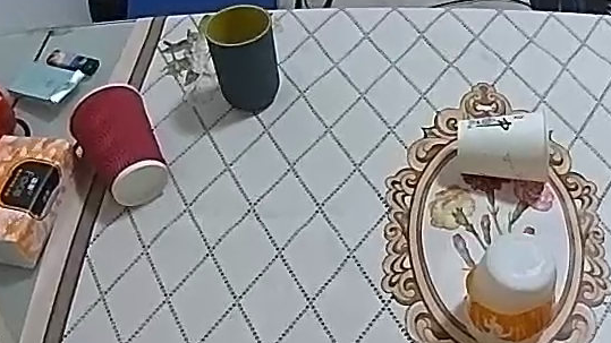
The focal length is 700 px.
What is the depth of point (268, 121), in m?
0.757
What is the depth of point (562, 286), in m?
0.619
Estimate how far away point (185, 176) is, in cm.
71.9
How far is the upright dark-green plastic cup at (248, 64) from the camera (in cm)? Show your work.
True span ~ 12.0 cm
Edges: (231, 7), (263, 110)
Span in the image = sqrt((263 - 231)**2 + (110 - 7)**2) = 108 px
Depth = focal length * true span / span in the image = 700 * 12.0 / 108 = 77.8 cm
